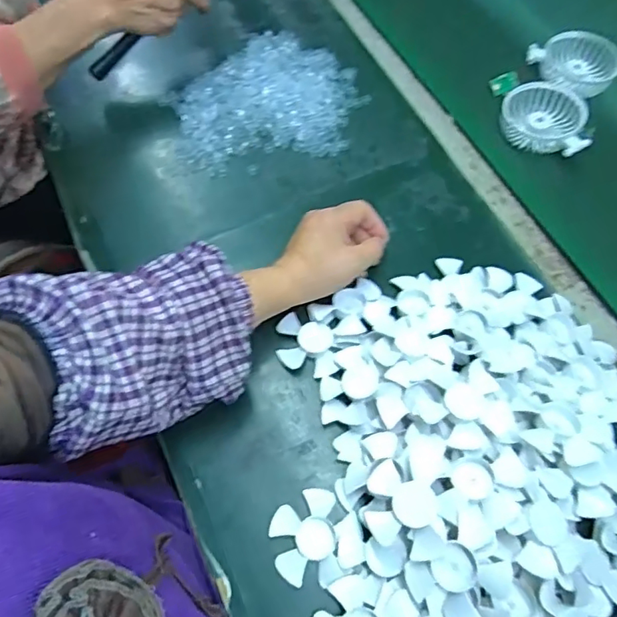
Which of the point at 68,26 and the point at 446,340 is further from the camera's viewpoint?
the point at 68,26

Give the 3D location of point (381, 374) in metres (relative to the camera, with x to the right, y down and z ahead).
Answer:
(0.062, 0.056, 0.445)

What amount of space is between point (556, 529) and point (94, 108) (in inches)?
25.95

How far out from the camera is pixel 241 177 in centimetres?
58.5

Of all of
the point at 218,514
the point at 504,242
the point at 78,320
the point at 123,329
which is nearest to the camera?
the point at 78,320

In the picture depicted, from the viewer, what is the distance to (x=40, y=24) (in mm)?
544

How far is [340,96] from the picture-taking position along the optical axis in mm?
635

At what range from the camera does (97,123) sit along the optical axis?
642 millimetres

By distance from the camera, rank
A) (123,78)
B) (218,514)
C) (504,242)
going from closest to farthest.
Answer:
(218,514) → (504,242) → (123,78)

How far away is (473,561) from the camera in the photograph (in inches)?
14.18

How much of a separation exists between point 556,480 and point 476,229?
0.266 meters

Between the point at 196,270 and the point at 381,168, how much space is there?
288 millimetres

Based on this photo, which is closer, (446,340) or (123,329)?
(123,329)

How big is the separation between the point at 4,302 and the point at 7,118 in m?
0.340

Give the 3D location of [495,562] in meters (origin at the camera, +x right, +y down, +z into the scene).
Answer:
(0.129, 0.175, 0.362)

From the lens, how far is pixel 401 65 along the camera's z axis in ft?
2.234

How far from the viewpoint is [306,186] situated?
577 millimetres

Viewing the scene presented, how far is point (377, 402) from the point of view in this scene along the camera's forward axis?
0.441 metres

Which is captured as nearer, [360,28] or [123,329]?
[123,329]

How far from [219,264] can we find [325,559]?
24.1 centimetres

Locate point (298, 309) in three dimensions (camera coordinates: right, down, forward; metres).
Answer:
(-0.010, 0.001, 0.497)

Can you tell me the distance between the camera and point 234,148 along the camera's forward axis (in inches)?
23.60

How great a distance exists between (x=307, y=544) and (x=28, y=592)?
243 millimetres
